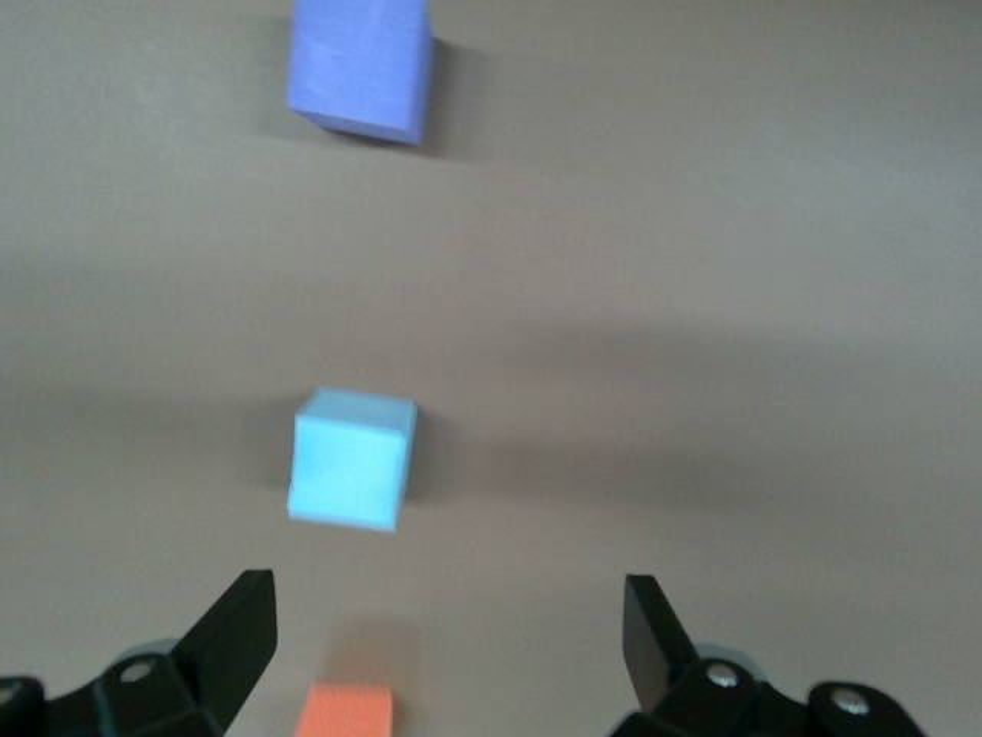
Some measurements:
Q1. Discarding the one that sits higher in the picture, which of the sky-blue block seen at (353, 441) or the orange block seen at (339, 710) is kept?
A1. the orange block

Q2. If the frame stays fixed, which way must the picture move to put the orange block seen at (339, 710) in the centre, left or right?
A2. right

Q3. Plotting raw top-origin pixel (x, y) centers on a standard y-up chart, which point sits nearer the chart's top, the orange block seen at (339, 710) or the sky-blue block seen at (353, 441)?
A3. the orange block

